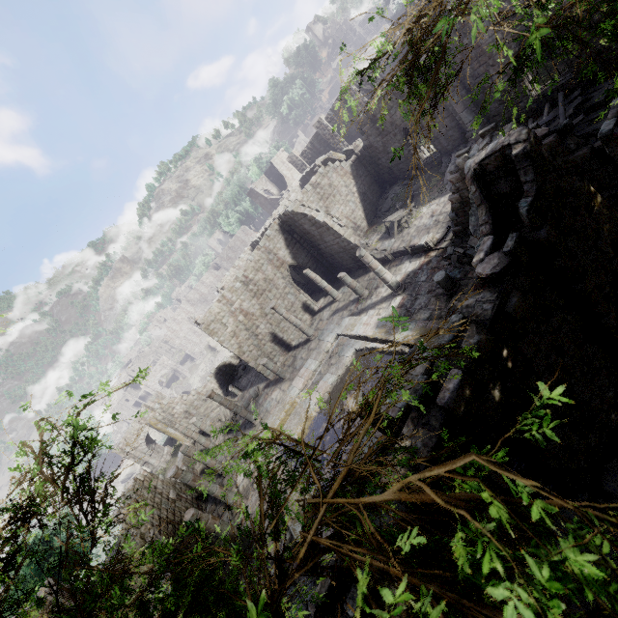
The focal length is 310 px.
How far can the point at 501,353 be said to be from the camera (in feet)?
17.2

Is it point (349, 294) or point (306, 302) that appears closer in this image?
point (349, 294)

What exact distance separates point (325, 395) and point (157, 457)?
31.6 metres

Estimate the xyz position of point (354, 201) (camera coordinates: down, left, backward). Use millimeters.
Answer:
(-9489, -4043, -27234)

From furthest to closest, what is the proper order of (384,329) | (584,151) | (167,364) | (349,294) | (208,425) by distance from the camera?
1. (167,364)
2. (208,425)
3. (349,294)
4. (384,329)
5. (584,151)

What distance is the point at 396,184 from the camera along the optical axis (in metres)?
26.4

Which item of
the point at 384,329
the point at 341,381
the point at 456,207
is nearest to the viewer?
the point at 456,207

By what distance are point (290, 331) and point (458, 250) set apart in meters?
14.1

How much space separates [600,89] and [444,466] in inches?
825

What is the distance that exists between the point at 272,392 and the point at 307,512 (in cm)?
2130

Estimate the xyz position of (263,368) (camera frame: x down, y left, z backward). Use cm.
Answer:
(450, 348, -2344)

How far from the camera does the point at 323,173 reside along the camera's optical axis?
26.1 meters

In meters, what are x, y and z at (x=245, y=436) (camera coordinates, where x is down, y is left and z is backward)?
(0.72, 0.36, -1.74)

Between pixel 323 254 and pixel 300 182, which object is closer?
pixel 323 254

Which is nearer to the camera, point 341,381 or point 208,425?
point 341,381

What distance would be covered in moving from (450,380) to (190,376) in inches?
2694

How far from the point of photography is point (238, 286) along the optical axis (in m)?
23.0

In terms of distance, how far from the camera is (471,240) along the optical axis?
13625 mm

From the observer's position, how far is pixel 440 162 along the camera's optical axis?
23000mm

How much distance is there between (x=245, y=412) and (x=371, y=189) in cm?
2154

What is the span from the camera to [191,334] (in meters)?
68.4

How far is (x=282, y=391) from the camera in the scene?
2077 cm

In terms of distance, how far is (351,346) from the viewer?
18047 millimetres
